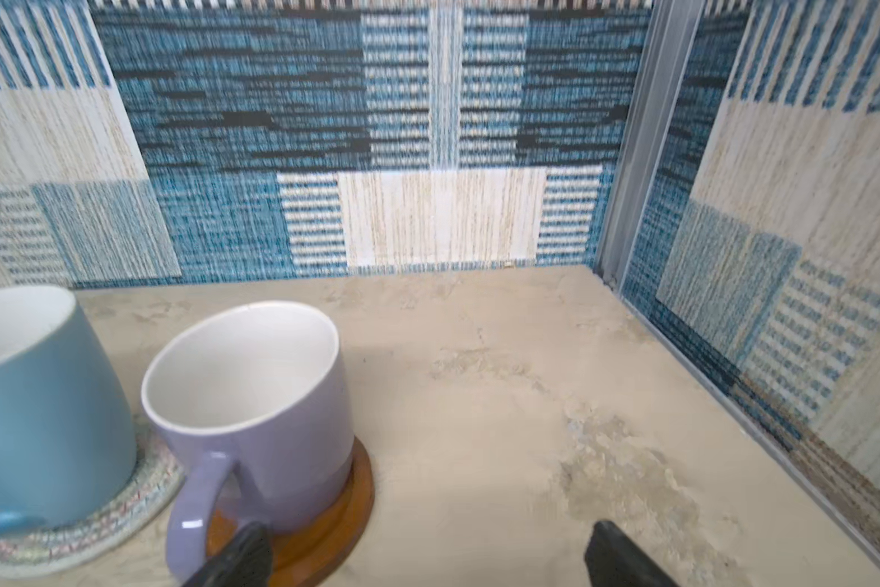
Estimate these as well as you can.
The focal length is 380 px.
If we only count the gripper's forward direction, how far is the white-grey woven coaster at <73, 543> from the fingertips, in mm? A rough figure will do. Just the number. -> 73
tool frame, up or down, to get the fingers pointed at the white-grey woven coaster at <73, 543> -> down
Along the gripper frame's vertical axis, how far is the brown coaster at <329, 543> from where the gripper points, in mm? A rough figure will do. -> 93 down
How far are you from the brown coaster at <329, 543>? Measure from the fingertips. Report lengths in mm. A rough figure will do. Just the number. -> 126
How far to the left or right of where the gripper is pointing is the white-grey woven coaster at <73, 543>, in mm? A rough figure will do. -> 189 left
